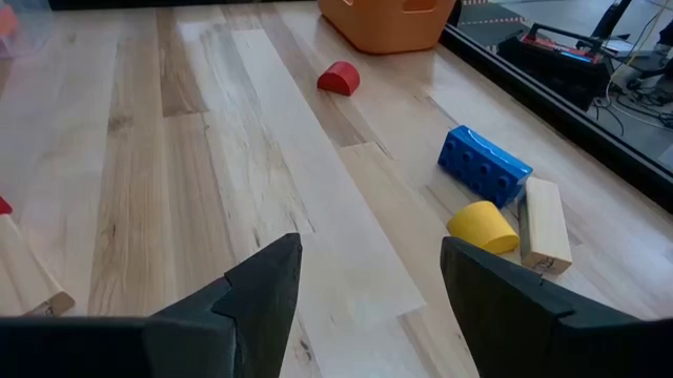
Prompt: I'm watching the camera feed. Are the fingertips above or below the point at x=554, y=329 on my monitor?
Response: Above.

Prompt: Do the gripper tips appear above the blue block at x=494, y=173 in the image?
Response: No.

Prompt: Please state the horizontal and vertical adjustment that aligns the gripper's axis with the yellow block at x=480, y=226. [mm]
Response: right 78, then down 42

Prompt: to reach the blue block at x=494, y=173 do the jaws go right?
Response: Yes.

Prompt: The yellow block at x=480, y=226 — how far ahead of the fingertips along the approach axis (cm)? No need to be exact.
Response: 10

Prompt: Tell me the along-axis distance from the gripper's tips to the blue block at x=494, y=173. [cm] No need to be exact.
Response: 14

